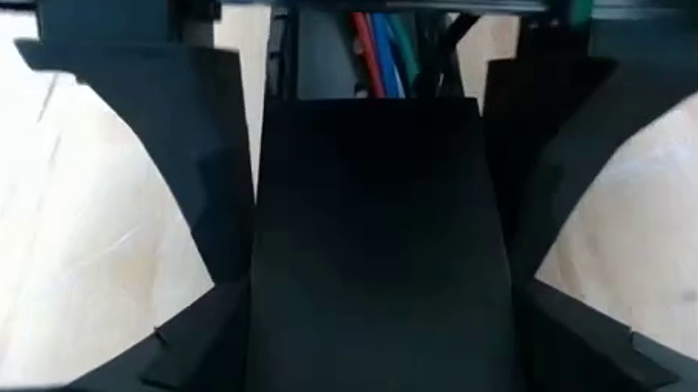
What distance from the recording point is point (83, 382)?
0.060 metres

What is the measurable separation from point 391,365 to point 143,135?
6.3cm

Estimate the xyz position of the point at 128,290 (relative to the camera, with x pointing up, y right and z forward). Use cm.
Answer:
(-3.0, -7.0, 15.4)

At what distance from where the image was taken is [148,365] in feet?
0.208

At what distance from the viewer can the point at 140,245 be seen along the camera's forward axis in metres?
0.164

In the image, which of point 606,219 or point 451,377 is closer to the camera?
point 451,377

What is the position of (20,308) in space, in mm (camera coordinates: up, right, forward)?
(-35, -103, 152)

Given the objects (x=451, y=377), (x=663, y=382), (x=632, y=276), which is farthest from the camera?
(x=632, y=276)

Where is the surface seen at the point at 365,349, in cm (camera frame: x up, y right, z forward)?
(-2.7, 0.3, 8.8)

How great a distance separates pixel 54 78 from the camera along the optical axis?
210 millimetres

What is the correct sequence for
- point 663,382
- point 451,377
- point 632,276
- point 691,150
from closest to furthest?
point 663,382 < point 451,377 < point 632,276 < point 691,150

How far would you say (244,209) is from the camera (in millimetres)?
107

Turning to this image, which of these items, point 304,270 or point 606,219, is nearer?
point 304,270

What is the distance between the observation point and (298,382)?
3.35 inches

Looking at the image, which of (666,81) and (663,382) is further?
(666,81)

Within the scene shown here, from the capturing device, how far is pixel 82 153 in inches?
7.36

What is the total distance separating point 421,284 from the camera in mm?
94

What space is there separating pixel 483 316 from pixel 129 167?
14.3cm

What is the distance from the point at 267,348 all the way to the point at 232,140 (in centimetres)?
4.2

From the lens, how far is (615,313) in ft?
0.476

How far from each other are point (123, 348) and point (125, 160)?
0.240 feet

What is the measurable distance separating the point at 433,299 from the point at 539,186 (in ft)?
0.115
